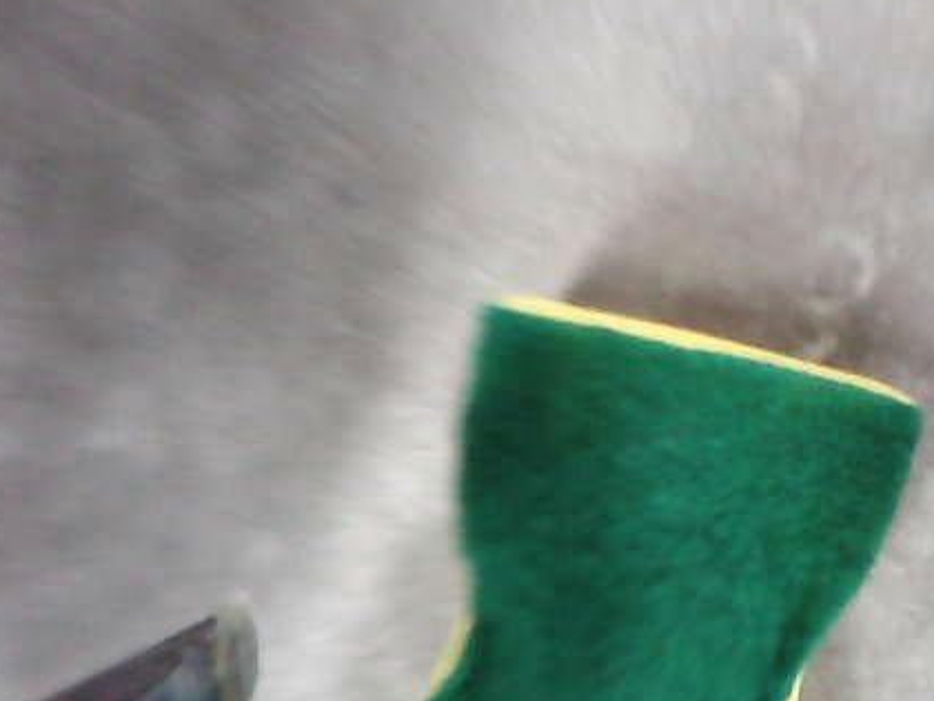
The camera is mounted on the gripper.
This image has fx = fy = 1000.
[request] How far must the arm move sideways so the gripper is aligned with the sponge at (682, 493)? No need to be exact.
[reply] Right by 1 cm.
[request] distance from camera to the sponge at (682, 493)?
A) 60 cm B) 122 cm C) 14 cm D) 29 cm
[reply] C)
